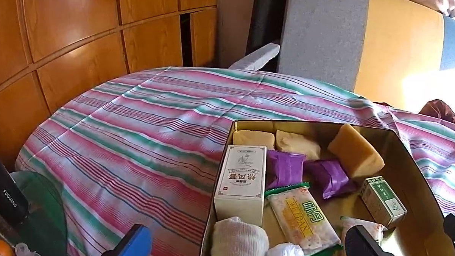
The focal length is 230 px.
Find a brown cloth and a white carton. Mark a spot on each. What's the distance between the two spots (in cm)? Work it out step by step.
Brown cloth: at (437, 108), depth: about 59.5 cm
White carton: at (239, 192), depth: about 24.3 cm
Difference across the image: about 69.7 cm
Depth difference = 59.5 - 24.3 = 35.2 cm
Distance = sqrt(difference across the image^2 + depth difference^2) = sqrt(69.7^2 + 35.2^2) = 78.1 cm
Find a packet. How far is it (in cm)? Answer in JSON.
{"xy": [304, 224], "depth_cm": 24.3}
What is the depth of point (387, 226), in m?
0.24
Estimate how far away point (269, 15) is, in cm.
101.3
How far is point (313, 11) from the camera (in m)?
0.88
